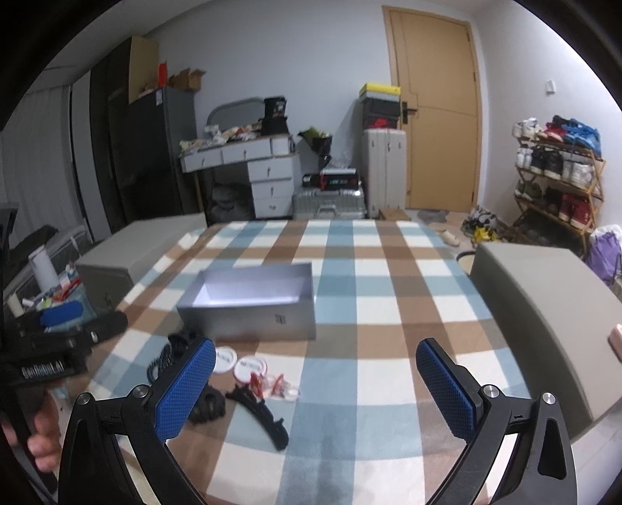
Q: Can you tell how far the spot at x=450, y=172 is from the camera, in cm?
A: 190.1 cm.
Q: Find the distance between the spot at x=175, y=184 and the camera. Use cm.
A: 169.1 cm.
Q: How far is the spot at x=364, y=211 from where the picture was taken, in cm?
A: 150.2 cm.
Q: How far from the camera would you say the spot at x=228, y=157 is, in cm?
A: 158.0 cm.
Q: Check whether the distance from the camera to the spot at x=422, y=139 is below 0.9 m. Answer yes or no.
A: No.
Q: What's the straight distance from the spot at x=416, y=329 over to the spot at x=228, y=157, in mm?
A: 1772 mm.
